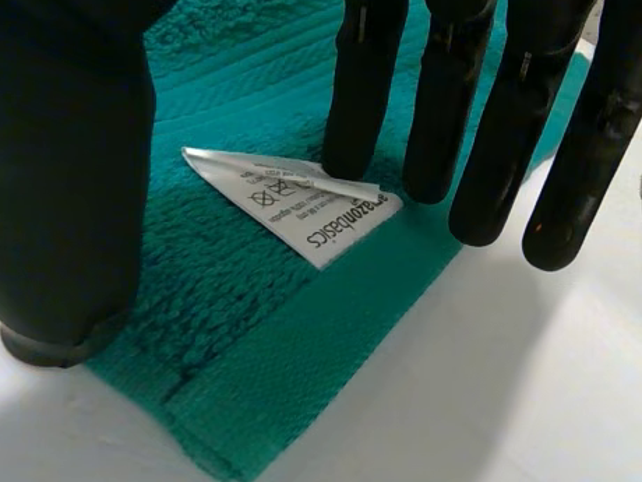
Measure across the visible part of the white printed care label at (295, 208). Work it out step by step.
Actual span: about 4.5 cm
Edges: (196, 171), (366, 234)
Span in the image = sqrt((366 - 196)^2 + (234 - 171)^2) = 181 px
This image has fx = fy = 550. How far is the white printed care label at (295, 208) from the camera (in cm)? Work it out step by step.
Distance from the camera = focal length * actual span / span in the image = 550 * 4.5 / 181 = 13.7 cm
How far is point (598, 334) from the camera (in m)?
0.158
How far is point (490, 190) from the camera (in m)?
0.135
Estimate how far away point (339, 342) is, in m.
0.118
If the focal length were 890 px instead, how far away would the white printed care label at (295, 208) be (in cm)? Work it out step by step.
Distance from the camera = focal length * actual span / span in the image = 890 * 4.5 / 181 = 22.1 cm
